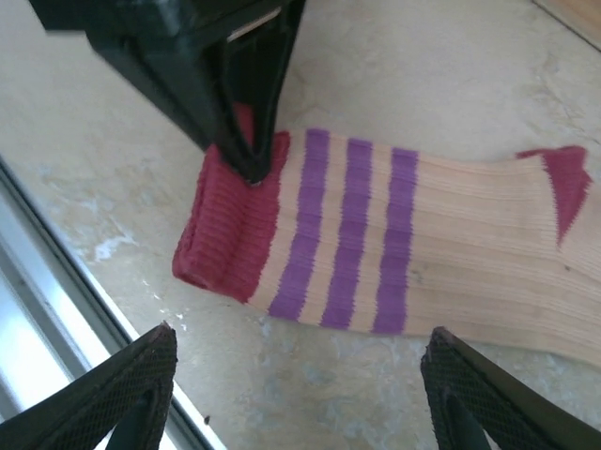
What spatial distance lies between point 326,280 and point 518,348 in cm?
9.2

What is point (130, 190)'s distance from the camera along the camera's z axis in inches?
7.20

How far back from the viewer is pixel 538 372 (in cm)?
16.2

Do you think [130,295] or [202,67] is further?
[130,295]

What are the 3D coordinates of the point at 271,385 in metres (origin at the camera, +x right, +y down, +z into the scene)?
(-0.011, 0.070, 0.158)

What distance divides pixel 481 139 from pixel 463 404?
0.16 metres

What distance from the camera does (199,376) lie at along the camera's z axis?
0.16 meters

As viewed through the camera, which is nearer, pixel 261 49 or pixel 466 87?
pixel 261 49

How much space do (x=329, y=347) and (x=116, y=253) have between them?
0.11 metres

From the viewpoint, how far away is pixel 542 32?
0.22 m

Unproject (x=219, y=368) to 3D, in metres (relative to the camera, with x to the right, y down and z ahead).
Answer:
(-0.034, 0.063, 0.159)

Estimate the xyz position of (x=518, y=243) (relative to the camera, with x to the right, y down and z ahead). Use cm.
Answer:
(10.8, 1.0, 17.9)

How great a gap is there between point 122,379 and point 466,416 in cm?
7.4

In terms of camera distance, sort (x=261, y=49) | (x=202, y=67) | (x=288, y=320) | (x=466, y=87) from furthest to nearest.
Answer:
1. (x=466, y=87)
2. (x=288, y=320)
3. (x=261, y=49)
4. (x=202, y=67)

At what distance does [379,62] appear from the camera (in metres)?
0.21

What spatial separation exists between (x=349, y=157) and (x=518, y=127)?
97 millimetres

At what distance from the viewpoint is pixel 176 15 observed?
94 mm

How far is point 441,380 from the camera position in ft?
0.29

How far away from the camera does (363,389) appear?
0.16 m

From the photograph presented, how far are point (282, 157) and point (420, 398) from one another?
123mm

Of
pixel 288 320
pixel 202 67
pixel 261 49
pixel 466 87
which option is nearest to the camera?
pixel 202 67

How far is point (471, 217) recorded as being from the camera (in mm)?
183

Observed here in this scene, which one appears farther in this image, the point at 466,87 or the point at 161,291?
the point at 466,87
